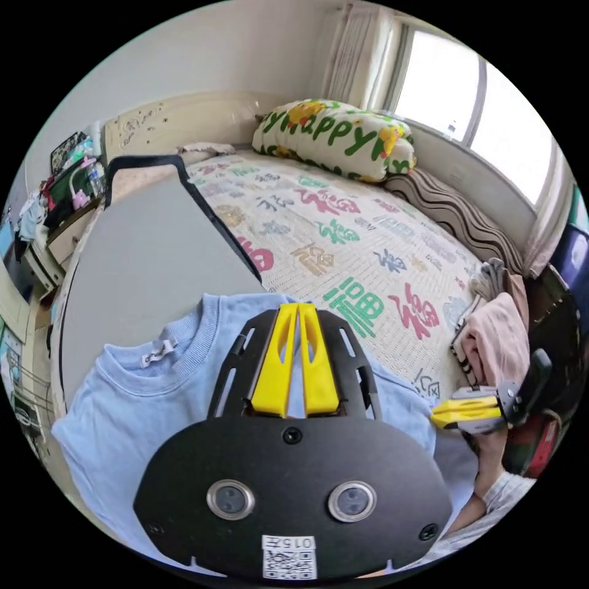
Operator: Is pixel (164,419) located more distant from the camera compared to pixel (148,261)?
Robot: nope
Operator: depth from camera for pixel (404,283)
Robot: 36.0 centimetres
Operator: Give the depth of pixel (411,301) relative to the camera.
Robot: 33.1 centimetres
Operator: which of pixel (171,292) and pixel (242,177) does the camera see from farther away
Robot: pixel (242,177)
